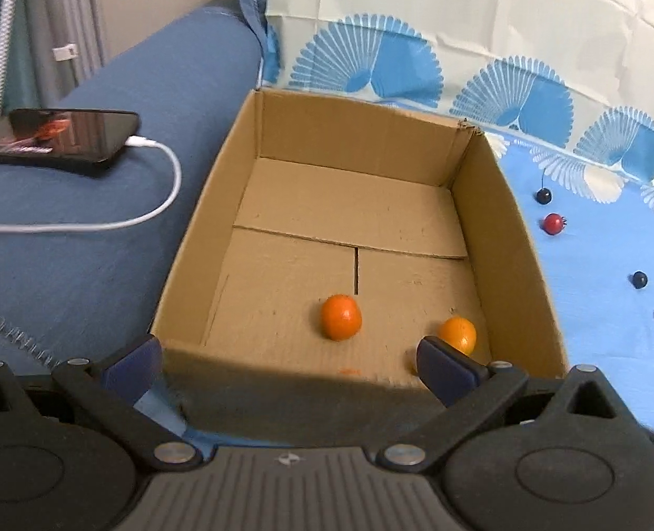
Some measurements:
<question>Please tell me the depth of pixel (301,57) as seen from the camera. Report lengths in cm. Number only.</question>
<answer>60.6</answer>
<question>How far does the camera sit from pixel (80,319) (cm)? Number only.</question>
<answer>21.6</answer>
<question>Estimate the camera's range to pixel (196,399). Report lengths in cm. Number only.</question>
<answer>24.6</answer>
<question>How far is pixel (369,94) from me, looking through this camera (cm)? Number only.</question>
<answer>65.1</answer>
<question>Checking: how far is pixel (175,189) from my camera right now (cm)? Number only.</question>
<answer>26.5</answer>
<question>camera to pixel (522,251) distance pls
Report lengths in cm. Number only.</question>
<answer>32.2</answer>
